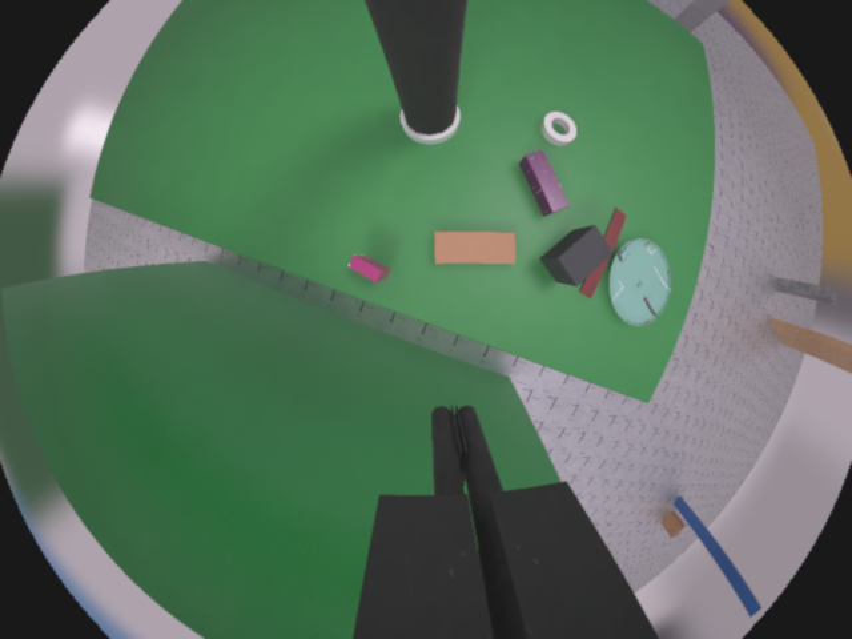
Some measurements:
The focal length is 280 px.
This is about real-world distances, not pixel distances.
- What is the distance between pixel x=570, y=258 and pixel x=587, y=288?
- approximately 4.2 inches
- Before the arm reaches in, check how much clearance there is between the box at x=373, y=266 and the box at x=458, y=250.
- approximately 2.6 inches
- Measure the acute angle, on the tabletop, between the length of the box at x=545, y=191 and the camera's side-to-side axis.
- approximately 65°
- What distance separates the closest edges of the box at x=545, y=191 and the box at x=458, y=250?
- approximately 2.3 inches
